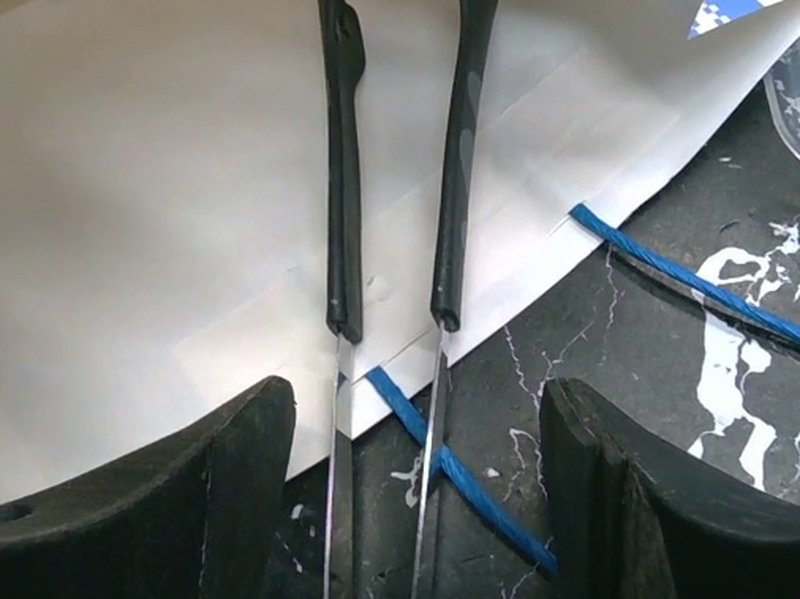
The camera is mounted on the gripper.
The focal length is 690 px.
<question>If the paper bag at (59, 155) had to be moved to sit on the centre marker, should it go left or right? Answer in JSON.</question>
<answer>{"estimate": "right"}</answer>
<question>Hit the paper bag at (59, 155) from its right side, as seen in the image: would it move toward the picture's middle? Answer in JSON.</question>
<answer>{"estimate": "no"}</answer>
